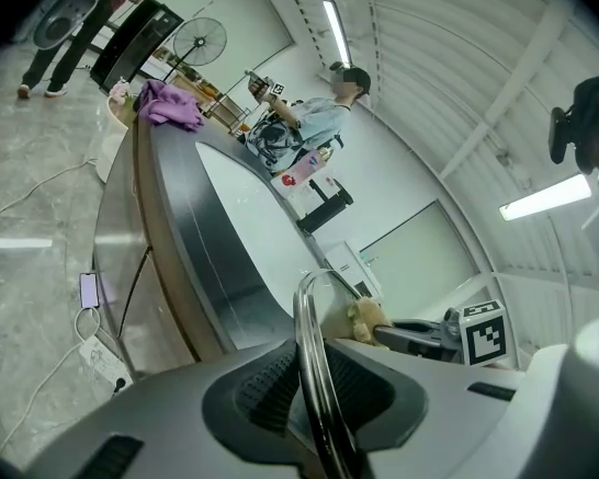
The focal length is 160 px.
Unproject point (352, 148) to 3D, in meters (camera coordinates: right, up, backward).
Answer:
(0.998, 1.782, -2.947)

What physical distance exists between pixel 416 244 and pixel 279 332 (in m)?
3.156

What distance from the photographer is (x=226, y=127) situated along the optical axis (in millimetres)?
3464

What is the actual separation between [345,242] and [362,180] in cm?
132.5

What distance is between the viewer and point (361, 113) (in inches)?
114.78

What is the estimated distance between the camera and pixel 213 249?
0.158 m

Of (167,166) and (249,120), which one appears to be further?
(249,120)

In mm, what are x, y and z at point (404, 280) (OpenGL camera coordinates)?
(1868, -694, -2569)

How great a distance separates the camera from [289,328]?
17.0 cm

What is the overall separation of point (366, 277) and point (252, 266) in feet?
7.831

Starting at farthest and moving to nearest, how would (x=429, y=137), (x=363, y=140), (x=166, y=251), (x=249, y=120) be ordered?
(x=249, y=120) > (x=363, y=140) > (x=429, y=137) > (x=166, y=251)

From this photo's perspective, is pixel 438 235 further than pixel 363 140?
No

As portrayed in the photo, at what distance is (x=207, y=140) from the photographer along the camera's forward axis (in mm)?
326

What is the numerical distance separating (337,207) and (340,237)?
2538 mm

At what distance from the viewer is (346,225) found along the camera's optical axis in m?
2.931

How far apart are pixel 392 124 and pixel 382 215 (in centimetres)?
175.8

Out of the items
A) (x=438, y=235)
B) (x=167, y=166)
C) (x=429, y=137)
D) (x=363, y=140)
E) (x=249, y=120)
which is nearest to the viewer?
(x=167, y=166)

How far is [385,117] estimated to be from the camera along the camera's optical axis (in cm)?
257.9

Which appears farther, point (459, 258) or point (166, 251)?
point (459, 258)

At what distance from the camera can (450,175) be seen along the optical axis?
2.095 m

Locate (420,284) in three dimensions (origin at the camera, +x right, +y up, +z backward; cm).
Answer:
(216.4, -76.2, -245.6)

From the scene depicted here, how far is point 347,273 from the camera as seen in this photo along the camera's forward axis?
7.780 ft

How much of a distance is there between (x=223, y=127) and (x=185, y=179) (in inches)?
173.17
